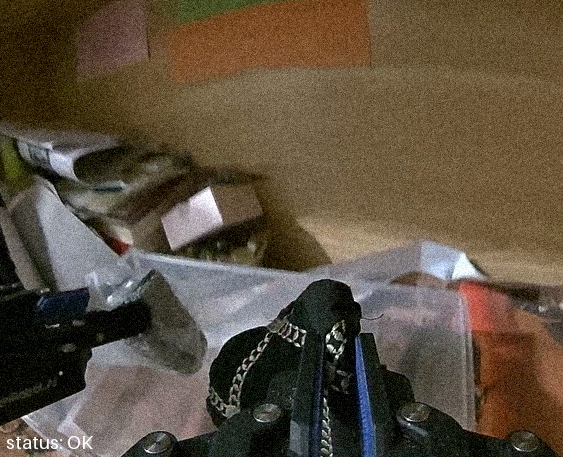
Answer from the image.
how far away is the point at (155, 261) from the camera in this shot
Around 26.9 centimetres.
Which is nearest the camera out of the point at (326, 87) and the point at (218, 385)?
The point at (218, 385).
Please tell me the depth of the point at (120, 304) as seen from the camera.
Around 17.6 centimetres.
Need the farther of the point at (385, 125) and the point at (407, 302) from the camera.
The point at (385, 125).
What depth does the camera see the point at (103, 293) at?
Around 18.4 centimetres.
